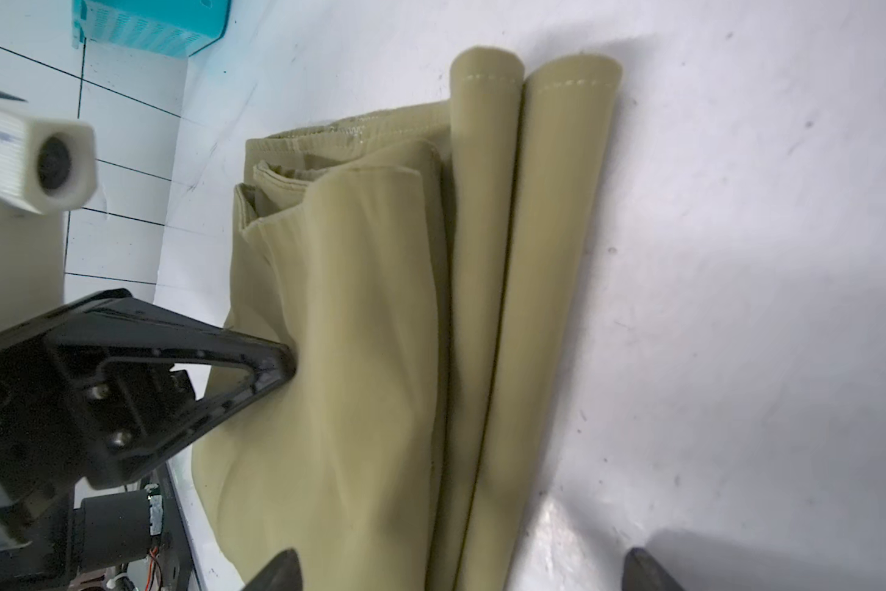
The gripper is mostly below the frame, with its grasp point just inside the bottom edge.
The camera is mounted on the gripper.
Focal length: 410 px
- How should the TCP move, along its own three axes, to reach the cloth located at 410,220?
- In the end effector's own frame, reaching the cloth located at 410,220 takes a move of 15 mm to the left, 65 mm up and 47 mm forward.
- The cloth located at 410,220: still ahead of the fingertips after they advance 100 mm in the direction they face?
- No.
